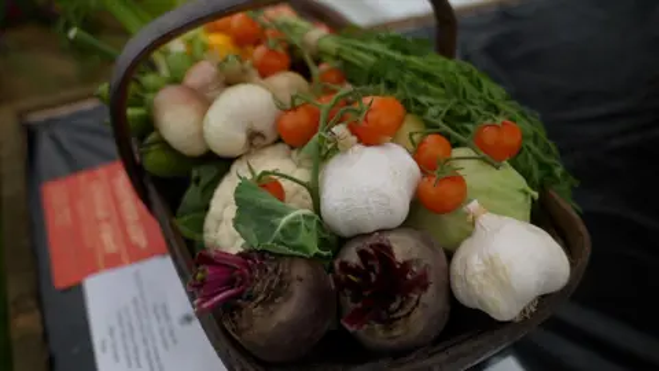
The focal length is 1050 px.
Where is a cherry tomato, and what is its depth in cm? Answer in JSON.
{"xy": [379, 120], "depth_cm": 64.7}
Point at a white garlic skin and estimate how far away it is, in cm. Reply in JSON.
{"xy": [507, 267], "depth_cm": 58.6}
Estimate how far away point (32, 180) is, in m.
0.928
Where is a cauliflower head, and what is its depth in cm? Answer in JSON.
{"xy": [229, 183], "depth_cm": 71.4}
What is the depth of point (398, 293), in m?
0.558
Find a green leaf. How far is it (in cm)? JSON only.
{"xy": [279, 226], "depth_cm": 60.3}
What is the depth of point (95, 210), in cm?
88.8
